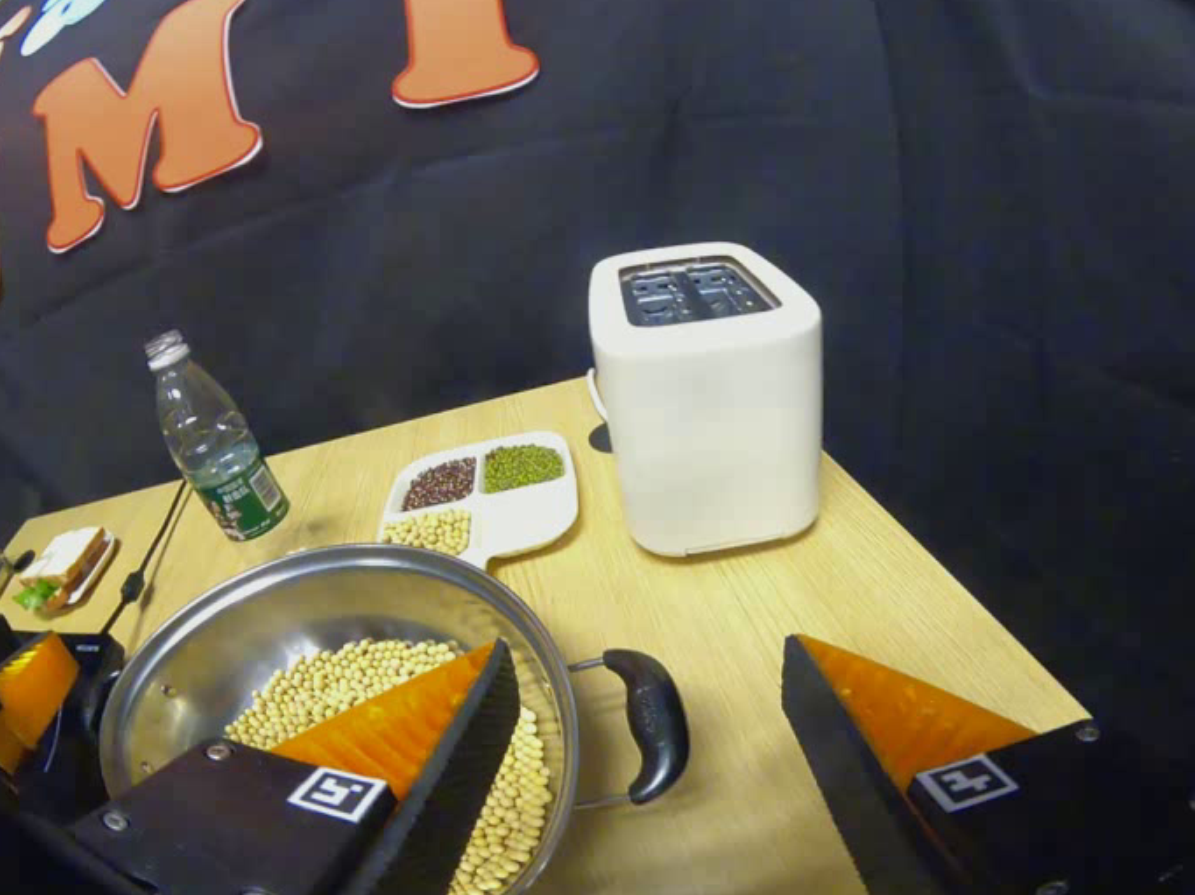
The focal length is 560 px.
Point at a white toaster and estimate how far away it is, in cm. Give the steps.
Location: (701, 317)
Endpoints: (595, 401), (821, 396)
Apparent span = √((821 - 595)² + (401 - 396)²) = 226 px
Physical span ≈ 11.3 cm
Depth = focal length · physical span / apparent span = 560 · 11.3 / 226 = 28.0 cm
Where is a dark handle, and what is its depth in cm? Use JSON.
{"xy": [656, 703], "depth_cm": 16.2}
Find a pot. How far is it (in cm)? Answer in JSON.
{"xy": [328, 598], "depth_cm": 26.6}
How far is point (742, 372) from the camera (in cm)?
25.6
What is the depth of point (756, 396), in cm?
26.1
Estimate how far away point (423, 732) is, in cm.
9.2
